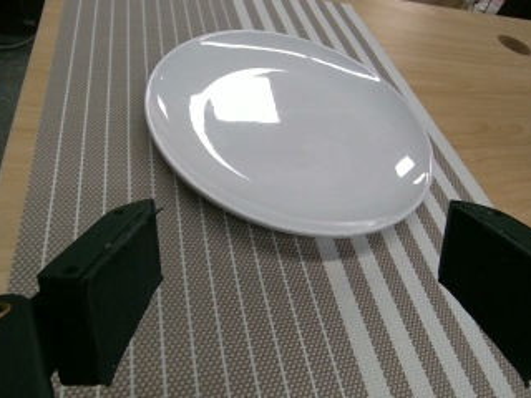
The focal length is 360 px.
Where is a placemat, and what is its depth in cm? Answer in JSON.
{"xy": [287, 315], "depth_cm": 17.8}
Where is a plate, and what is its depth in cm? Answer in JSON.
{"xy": [287, 131], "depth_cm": 26.1}
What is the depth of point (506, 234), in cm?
7.2
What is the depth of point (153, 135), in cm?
20.3
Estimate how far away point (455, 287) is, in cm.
8.5
